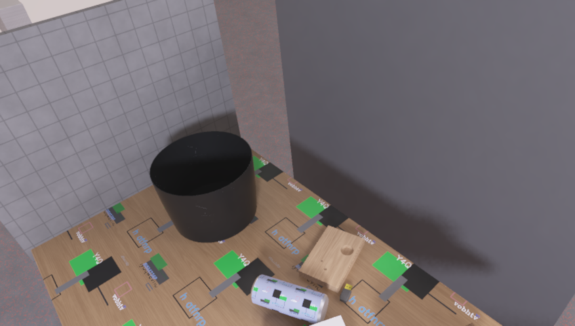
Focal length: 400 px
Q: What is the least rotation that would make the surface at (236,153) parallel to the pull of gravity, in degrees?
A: About 3 degrees
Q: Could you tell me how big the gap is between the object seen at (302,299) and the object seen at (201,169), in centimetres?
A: About 14.7 cm
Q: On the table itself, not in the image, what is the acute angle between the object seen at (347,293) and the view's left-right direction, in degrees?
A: About 64 degrees
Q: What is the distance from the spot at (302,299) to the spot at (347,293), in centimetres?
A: About 10.0 cm
